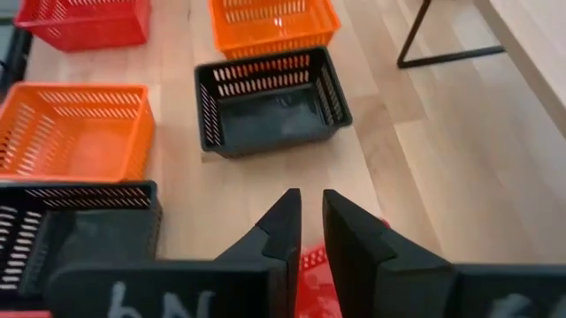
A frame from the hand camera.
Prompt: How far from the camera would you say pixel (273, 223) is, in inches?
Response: 3.1 inches.

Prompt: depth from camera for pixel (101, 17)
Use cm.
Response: 37.2 centimetres.

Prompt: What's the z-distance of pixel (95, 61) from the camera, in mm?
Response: 412 millimetres.

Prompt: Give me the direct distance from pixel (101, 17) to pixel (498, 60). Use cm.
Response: 55.3 centimetres.

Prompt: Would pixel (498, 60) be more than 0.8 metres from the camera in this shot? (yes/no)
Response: No.

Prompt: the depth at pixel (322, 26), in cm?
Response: 39.6 centimetres.

